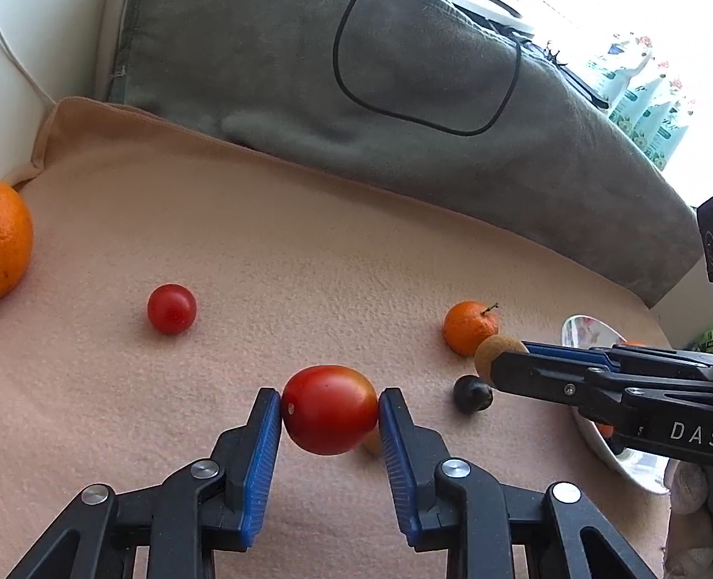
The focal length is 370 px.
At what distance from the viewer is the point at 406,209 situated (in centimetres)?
34.3

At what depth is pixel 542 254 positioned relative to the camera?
1.315 ft

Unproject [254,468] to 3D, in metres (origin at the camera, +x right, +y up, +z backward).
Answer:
(-0.023, -0.042, -0.078)

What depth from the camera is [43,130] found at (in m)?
0.190

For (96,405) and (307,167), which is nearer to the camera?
(96,405)

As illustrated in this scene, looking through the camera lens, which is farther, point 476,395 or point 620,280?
point 620,280

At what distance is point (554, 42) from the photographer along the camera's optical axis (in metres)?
0.494

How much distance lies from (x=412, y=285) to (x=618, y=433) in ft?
0.615

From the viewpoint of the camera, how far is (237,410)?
0.504ft

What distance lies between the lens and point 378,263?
0.272 meters

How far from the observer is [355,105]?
281 mm

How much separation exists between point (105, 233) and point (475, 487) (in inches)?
9.03

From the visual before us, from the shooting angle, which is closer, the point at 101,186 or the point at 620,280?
the point at 101,186

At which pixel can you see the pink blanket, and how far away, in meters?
[277, 262], 0.231 meters

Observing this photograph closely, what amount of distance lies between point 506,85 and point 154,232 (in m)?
0.303

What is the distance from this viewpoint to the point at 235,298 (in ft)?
0.653

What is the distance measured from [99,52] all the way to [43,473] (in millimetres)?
329

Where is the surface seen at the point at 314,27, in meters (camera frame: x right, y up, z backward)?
(-0.028, 0.203, -0.236)

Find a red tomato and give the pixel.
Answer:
(328, 406)
